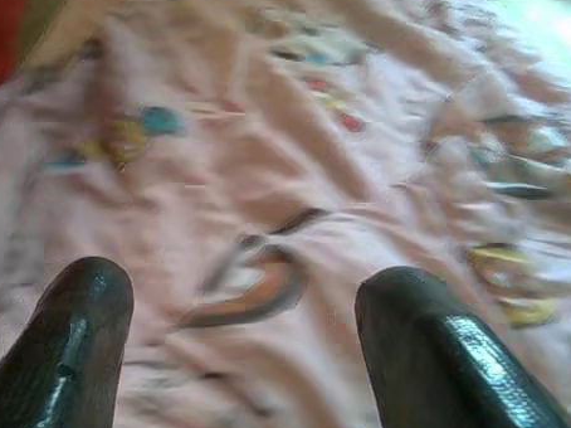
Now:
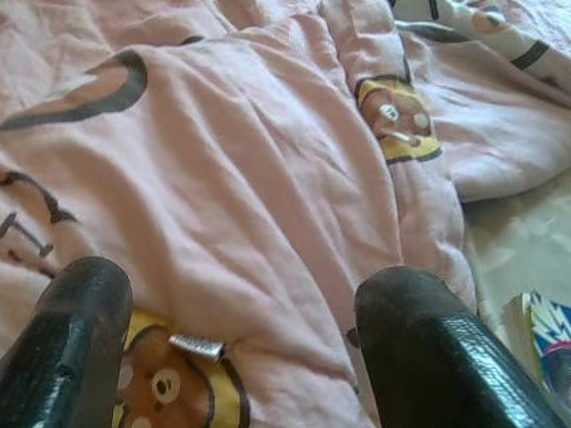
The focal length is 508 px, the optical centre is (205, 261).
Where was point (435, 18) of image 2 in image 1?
[526, 179]
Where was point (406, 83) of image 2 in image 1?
[512, 249]
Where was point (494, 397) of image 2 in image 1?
on the gripper
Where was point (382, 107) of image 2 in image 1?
[495, 275]
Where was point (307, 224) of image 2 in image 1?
hidden
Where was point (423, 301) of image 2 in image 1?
on the gripper
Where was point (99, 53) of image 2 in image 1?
[234, 227]
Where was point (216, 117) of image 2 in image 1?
hidden
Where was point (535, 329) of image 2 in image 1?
out of view
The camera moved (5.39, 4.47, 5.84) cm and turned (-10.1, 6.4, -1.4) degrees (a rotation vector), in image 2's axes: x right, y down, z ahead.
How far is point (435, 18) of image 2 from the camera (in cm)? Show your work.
Same point in image 1: (526, 179)
Lens distortion: small
With the camera's turn undone = (526, 179) rotated by (10.1, -6.4, 1.4) degrees = (466, 99)
Parallax in y = 99 - 18 = 81 px
Pixels from centre = 99 - 261 = -162 px
Depth = (focal length · move down - pixels from centre · move ahead) / parallax = (508 · 4.47 - (-162) · 5.84) / 81 = (2270.76 - (-946.08)) / 81 = 3216.84 / 81 = 39.7 cm
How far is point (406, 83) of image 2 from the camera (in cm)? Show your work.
Same point in image 1: (512, 249)
Lens distortion: small
With the camera's turn undone = (512, 249) rotated by (10.1, -6.4, 1.4) degrees = (445, 168)
Parallax in y = 168 - 83 = 85 px
Pixels from centre = 168 - 261 = -93 px
Depth = (focal length · move down - pixels from centre · move ahead) / parallax = (508 · 4.47 - (-93) · 5.84) / 85 = (2270.76 - (-543.12)) / 85 = 2813.88 / 85 = 33.1 cm
